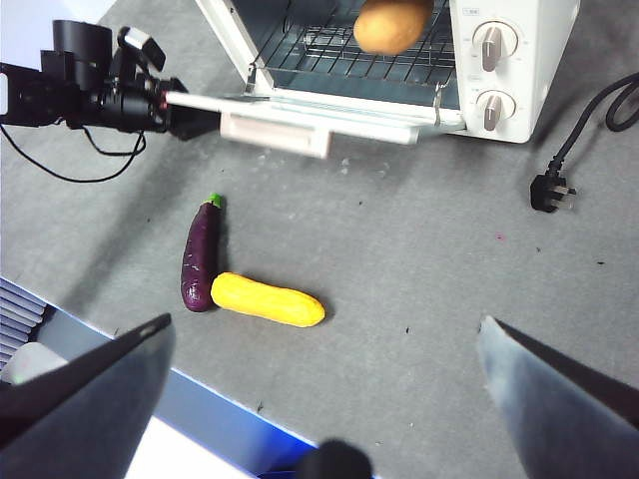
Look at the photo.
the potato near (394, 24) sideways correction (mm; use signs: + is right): +57
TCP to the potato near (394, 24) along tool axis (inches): 12
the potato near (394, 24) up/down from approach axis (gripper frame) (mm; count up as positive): +103
